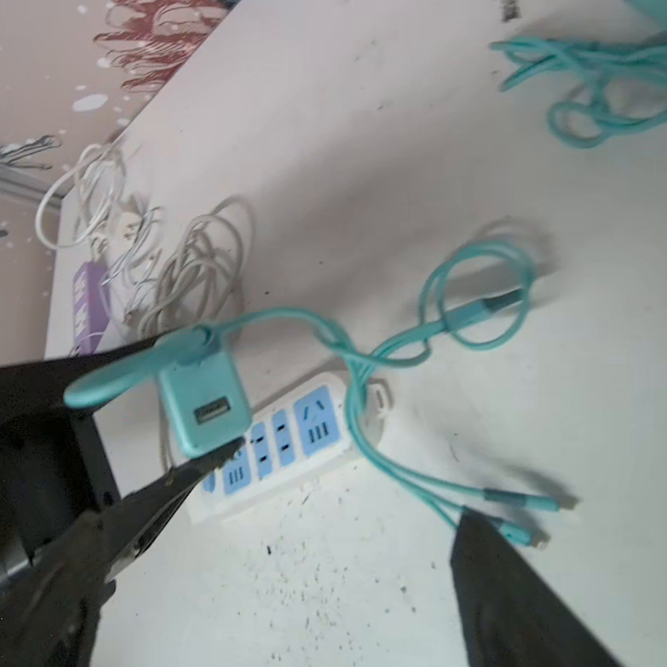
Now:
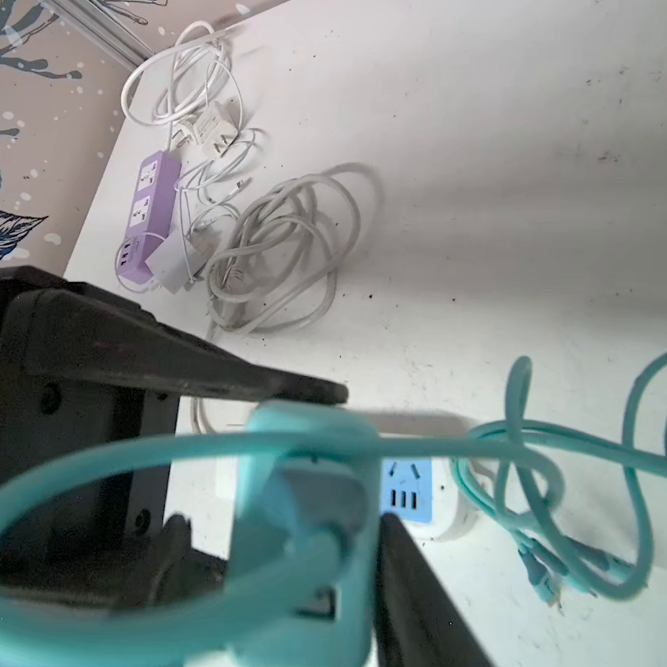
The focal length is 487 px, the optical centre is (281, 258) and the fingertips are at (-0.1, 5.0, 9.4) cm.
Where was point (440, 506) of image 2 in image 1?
[341, 418]
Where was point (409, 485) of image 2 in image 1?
[319, 418]
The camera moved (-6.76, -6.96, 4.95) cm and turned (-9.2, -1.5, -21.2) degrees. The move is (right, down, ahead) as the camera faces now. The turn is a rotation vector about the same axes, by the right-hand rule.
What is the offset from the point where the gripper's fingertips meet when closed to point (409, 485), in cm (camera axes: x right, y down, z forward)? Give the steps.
In image 1: (319, 418)
Lens distortion: small
With the camera's turn undone = (319, 418) rotated by (9.2, 1.5, 21.2) degrees = (286, 342)
Disparity in y = 342 - 485 = -143 px
Pixels from centre = 342 - 258 = 84 px
Depth = (focal length * move down - pixels from centre * move ahead) / disparity = (487 * (-6.96) - 84 * 4.95) / (-143) = (-3389.52 - 415.8) / (-143) = -3805.32 / (-143) = 26.6 cm
Right of the camera ~ 7.0 cm
Down from the camera ~ 11.6 cm
Offset = (right, down, depth) - fingertips = (7.0, 11.6, 26.6) - (-0.1, 5.0, 9.4) = (7.1, 6.6, 17.2) cm
Between the fingers? no
